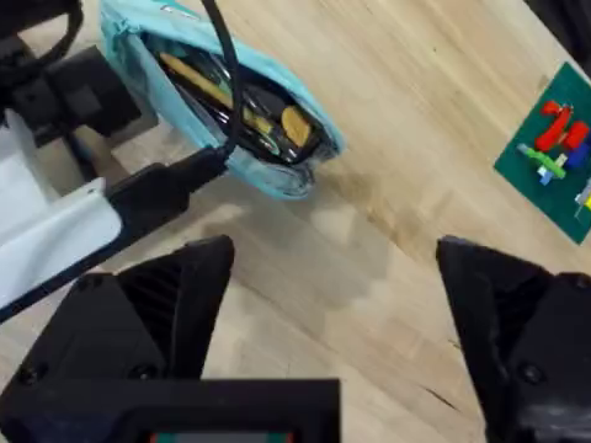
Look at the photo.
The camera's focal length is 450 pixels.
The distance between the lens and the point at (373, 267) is 48.8 cm.
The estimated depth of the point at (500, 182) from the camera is 50.7 cm.
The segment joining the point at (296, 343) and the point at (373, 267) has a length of 11.6 cm.
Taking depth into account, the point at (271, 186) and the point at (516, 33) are 35.2 cm apart.
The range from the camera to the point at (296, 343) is 48.0 cm.
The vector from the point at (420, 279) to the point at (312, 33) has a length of 28.9 cm.
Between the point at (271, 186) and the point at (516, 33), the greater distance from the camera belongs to the point at (516, 33).
